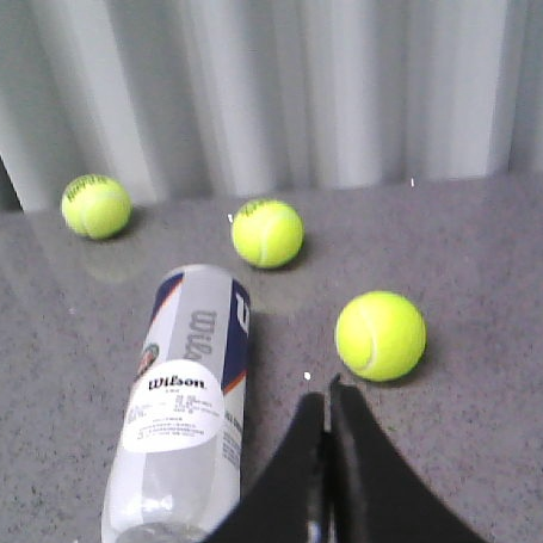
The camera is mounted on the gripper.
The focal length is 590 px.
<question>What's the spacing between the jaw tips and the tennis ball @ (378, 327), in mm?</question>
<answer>301 millimeters</answer>
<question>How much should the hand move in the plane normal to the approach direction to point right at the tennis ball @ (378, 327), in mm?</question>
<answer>36 millimeters to the right / 111 millimeters down</answer>
